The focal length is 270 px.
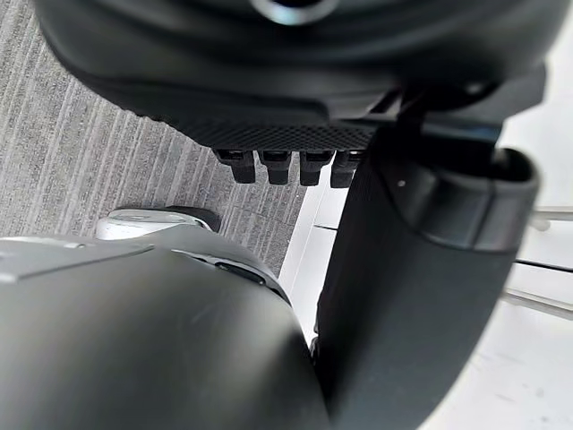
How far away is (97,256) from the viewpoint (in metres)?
0.064

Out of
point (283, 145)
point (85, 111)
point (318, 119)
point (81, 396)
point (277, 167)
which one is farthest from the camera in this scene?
point (85, 111)

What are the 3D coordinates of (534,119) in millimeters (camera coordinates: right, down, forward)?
(201, -93, 229)

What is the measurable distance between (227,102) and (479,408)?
0.893 feet

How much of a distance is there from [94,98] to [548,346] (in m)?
0.669

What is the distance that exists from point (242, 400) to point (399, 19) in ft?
0.214

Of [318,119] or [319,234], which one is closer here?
[318,119]

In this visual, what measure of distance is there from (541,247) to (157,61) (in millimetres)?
261

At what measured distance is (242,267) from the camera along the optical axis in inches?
3.94

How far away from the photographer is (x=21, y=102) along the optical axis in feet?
1.375

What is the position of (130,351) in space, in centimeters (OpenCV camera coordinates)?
(-2.8, 2.0, 4.3)

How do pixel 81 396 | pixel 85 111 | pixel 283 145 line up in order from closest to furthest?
pixel 81 396 → pixel 283 145 → pixel 85 111

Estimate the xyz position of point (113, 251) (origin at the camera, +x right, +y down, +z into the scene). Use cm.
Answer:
(-4.9, 0.6, 6.9)

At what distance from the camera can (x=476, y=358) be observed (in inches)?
8.58

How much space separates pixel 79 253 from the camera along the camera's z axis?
2.65 inches

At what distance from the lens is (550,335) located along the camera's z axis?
18.2 cm

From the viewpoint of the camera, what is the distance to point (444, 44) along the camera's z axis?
4.0 centimetres

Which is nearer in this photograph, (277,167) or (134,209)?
(277,167)

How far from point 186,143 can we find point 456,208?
0.559 meters

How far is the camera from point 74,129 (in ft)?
1.476

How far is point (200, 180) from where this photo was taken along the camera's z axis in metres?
0.531

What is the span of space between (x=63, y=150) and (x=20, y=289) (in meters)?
0.549

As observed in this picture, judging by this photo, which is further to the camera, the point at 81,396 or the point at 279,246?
the point at 279,246
